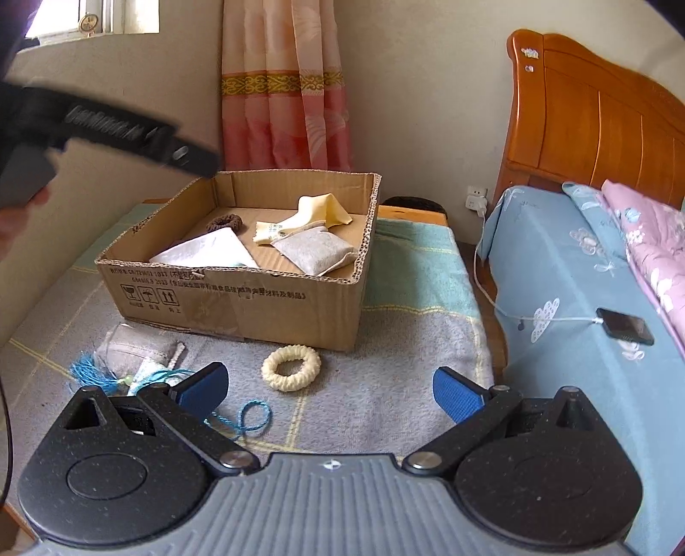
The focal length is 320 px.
(1) If air were blown at the wooden headboard at pixel (581, 143) from the outside inward toward the photo's middle, which way would the wooden headboard at pixel (581, 143) be pushed, right or left?
Solution: left
(2) Which of the grey fabric pouch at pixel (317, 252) or the cream scrunchie survives longer if the picture is cropped upward from its bottom?
Solution: the grey fabric pouch
